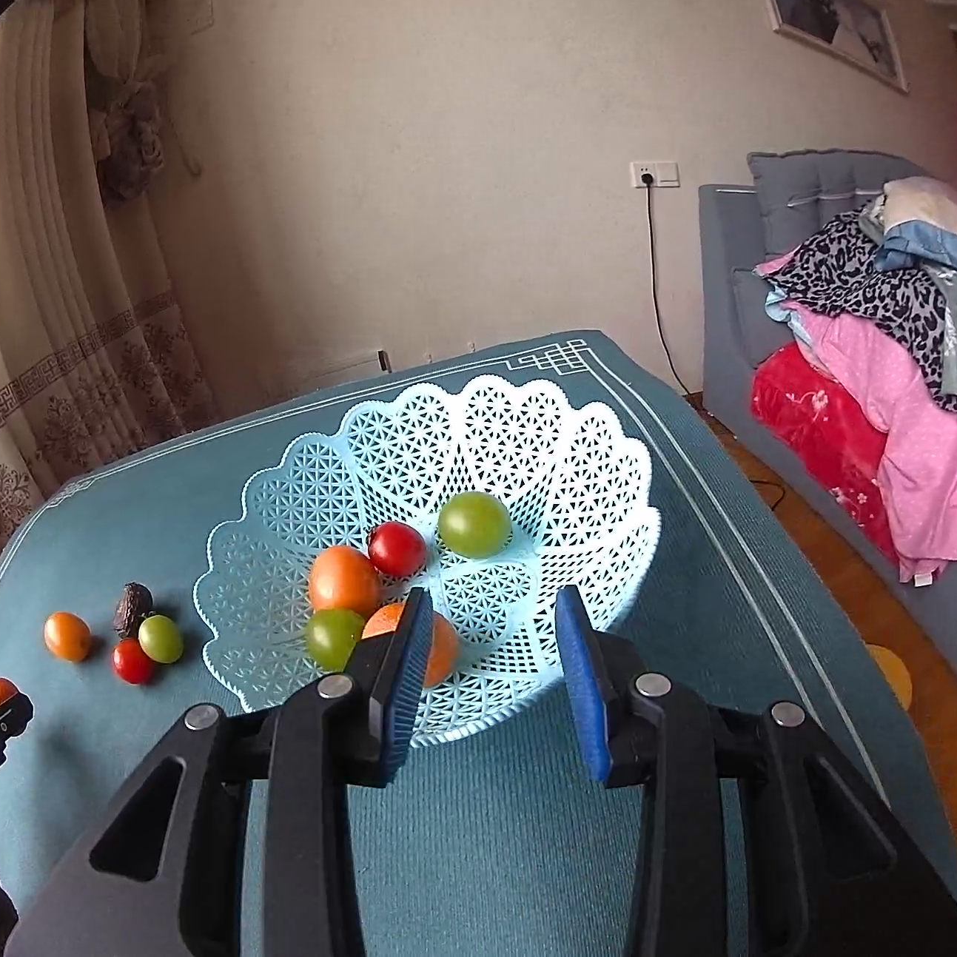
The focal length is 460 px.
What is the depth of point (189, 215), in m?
0.95
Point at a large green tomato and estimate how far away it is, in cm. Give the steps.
Pixel: (473, 522)
Endpoints: (436, 525), (512, 525)
Size in pixels = 512 - 436 = 76 px
Real size: about 3.8 cm
Depth = focal length * real size / size in pixels = 460 * 3.8 / 76 = 23.0 cm
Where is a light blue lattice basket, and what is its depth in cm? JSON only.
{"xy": [595, 454], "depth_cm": 22.1}
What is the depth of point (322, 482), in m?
0.26
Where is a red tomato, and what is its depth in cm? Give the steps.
Pixel: (395, 548)
Endpoints: (377, 527), (417, 573)
Size in pixels = sqrt((417 - 377)^2 + (573 - 527)^2) = 61 px
Real size: about 3.0 cm
Depth = focal length * real size / size in pixels = 460 * 3.0 / 61 = 22.6 cm
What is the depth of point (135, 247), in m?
0.87
